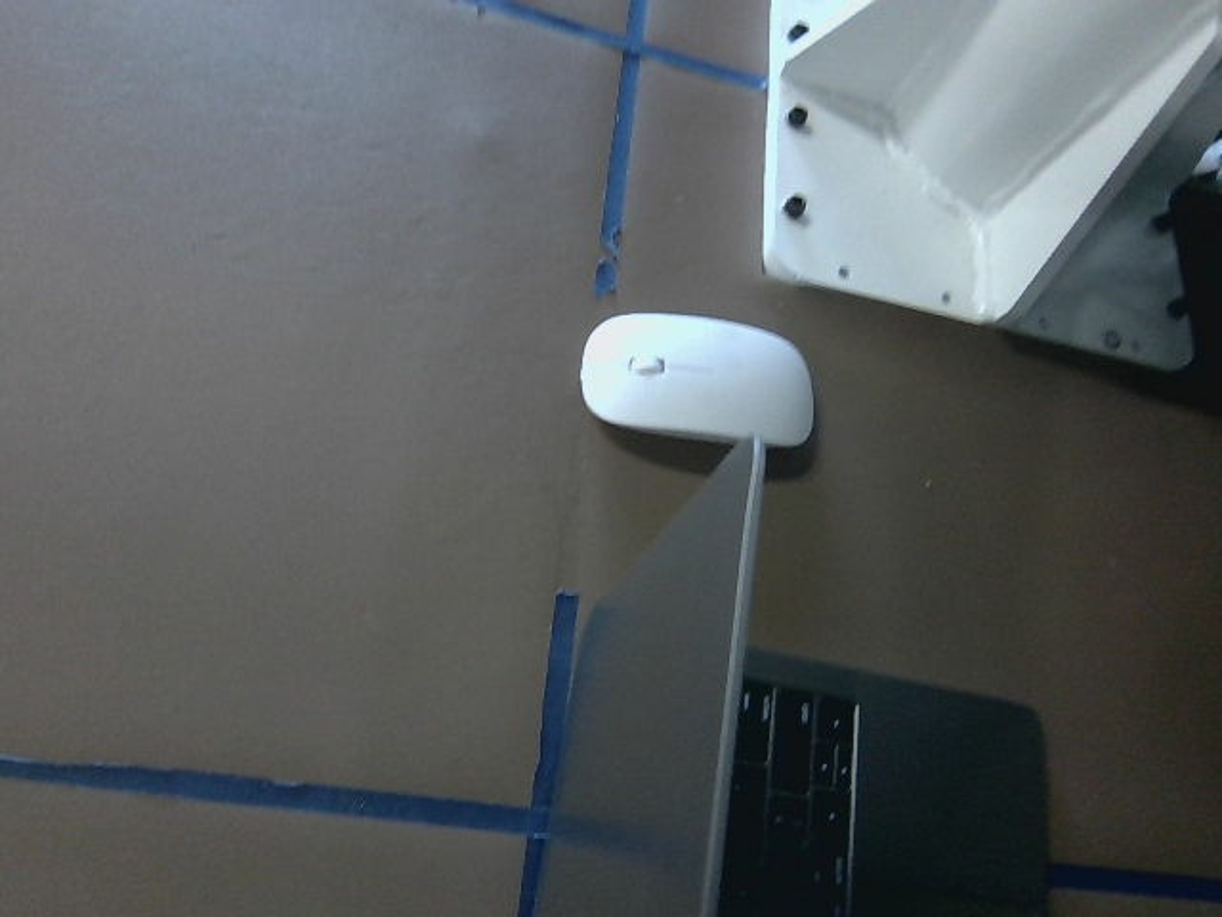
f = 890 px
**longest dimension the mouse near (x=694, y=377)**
It measures roughly 109 mm.

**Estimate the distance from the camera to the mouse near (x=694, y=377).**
I'd estimate 394 mm.

